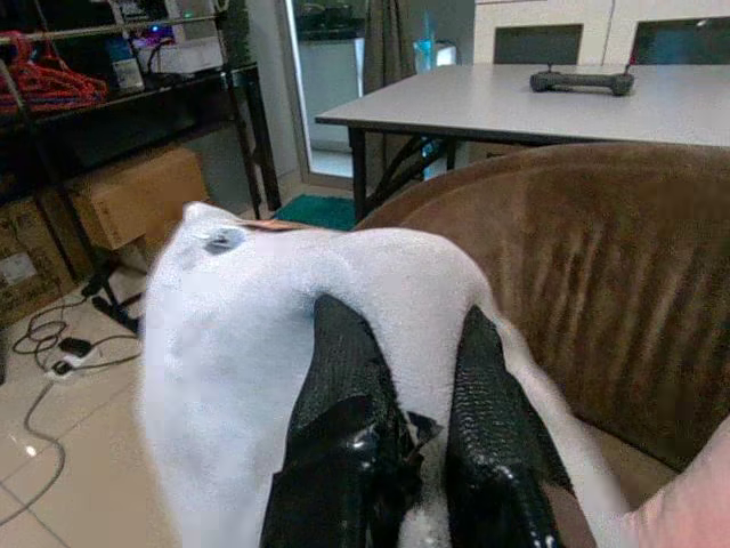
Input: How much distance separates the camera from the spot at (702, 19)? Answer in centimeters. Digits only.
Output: 107.0
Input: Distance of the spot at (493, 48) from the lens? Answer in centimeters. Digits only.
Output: 132.3
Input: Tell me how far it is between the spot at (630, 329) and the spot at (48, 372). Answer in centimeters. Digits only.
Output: 153.4
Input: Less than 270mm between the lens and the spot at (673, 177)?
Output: No
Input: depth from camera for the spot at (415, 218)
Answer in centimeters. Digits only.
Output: 66.9
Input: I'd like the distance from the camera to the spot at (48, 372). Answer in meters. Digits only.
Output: 1.380
